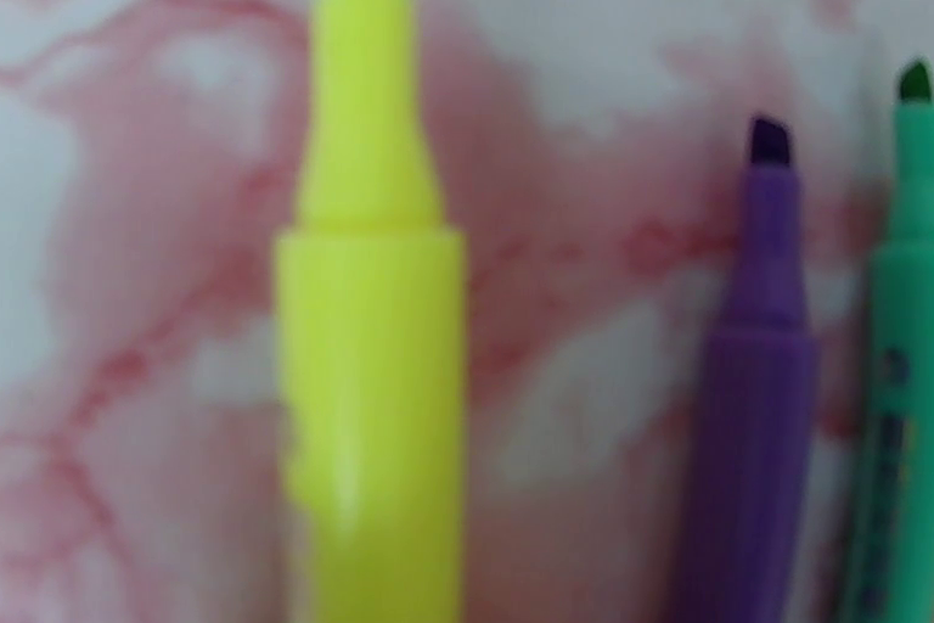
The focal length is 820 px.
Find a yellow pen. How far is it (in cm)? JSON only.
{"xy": [370, 264], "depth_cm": 6.1}
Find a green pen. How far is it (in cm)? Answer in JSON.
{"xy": [911, 437], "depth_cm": 8.6}
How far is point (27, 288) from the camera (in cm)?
9.3
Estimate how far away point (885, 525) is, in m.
0.088
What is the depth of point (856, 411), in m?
0.096
